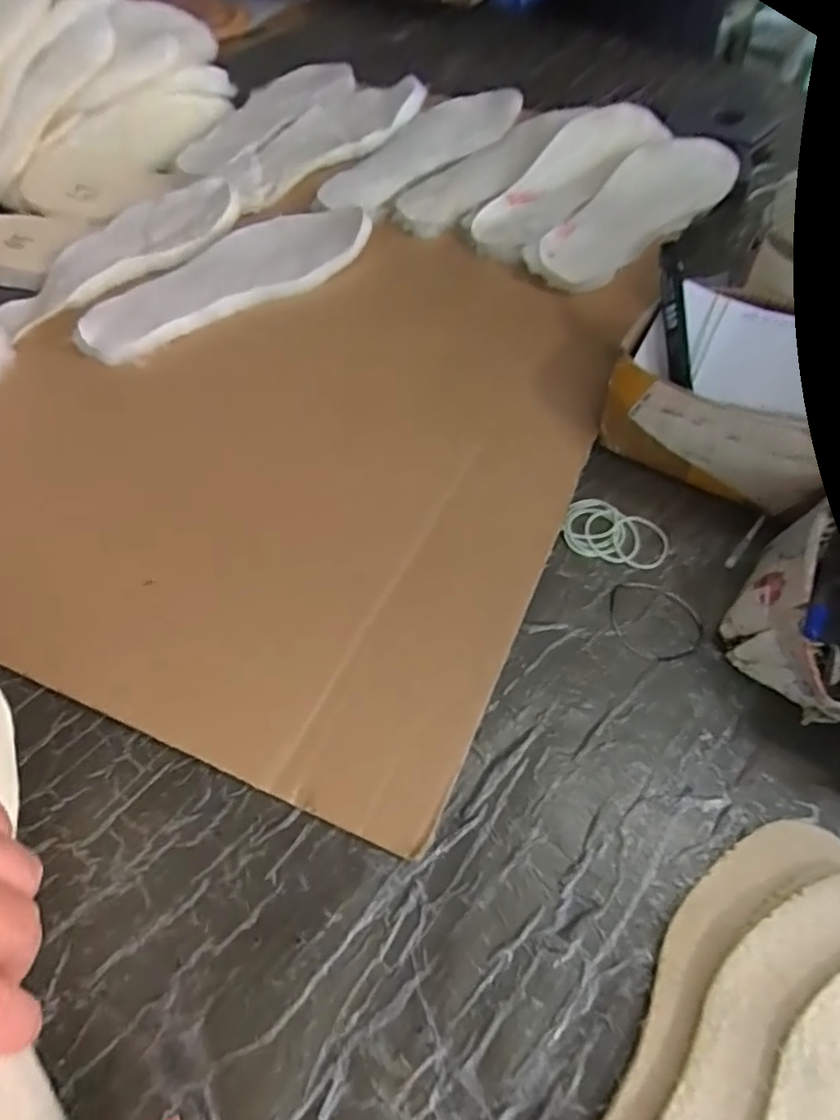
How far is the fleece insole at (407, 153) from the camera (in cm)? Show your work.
Opposite edges: (325, 208), (517, 90)
True size ≈ 24.7 cm
Apparent size = √((517 − 325)² + (208 − 90)²) = 225 px
Focal length ≈ 650 px
Depth = focal length × true size / apparent size = 650 × 24.7 / 225 = 71.4 cm
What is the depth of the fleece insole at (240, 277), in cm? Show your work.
Opposite edges: (75, 341), (371, 220)
True size ≈ 29.8 cm
Apparent size = √((371 − 75)² + (341 − 220)²) = 320 px
Depth = focal length × true size / apparent size = 650 × 29.8 / 320 = 60.5 cm
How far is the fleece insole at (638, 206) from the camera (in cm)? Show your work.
Opposite edges: (546, 280), (728, 146)
True size ≈ 21.9 cm
Apparent size = √((728 − 546)² + (280 − 146)²) = 226 px
Depth = focal length × true size / apparent size = 650 × 21.9 / 226 = 63.0 cm
